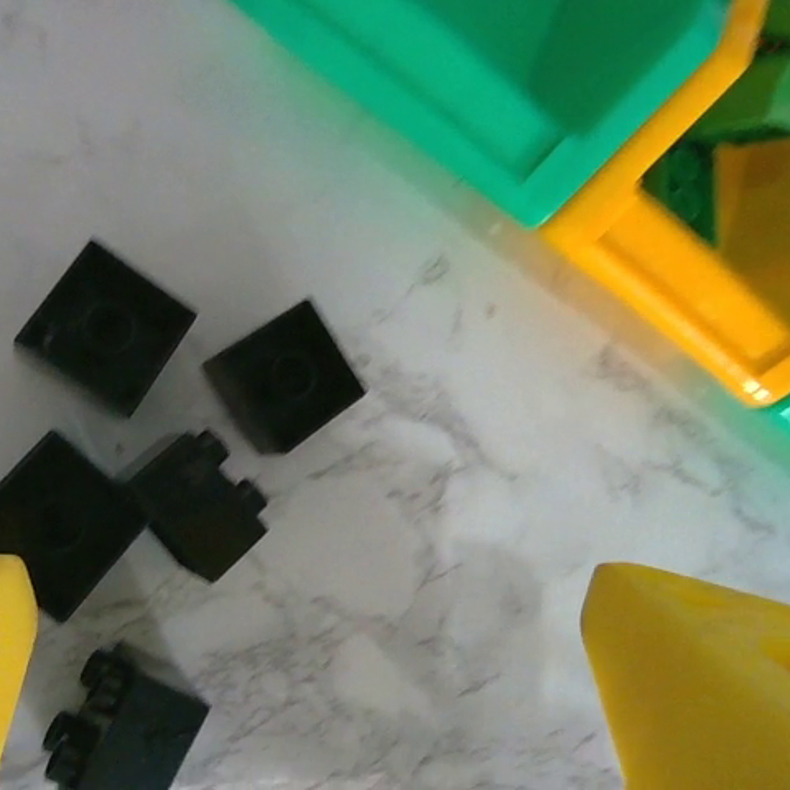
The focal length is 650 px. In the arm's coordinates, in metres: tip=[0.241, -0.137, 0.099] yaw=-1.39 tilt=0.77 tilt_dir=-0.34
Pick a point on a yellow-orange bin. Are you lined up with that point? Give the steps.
Yellow-orange bin: at (744, 305)
Spot straight below the gripper: (196, 549)
Gap right in the image ≈ 0.186 m
Gap up in the image ≈ 0.077 m
Image right, in the arm's axes = (cos(yaw), sin(yaw)) = (cos(-1.39), sin(-1.39)) = (0.180, -0.984)
Image up, in the arm's axes = (-sin(yaw), cos(yaw)) = (0.984, 0.180)
Move = gap right * image right + gap up * image up = 0.186 * (0.180, -0.984) + 0.077 * (0.984, 0.180) = (0.109, -0.169) m
Target = tip + move = (0.241, -0.137) + (0.109, -0.169) = (0.350, -0.306) m
Distance to move = sqrt(0.109^2 + (-0.169)^2) = 0.201 m
Lined up (within 0.02 m)? 0.201 >= 0.02, so no
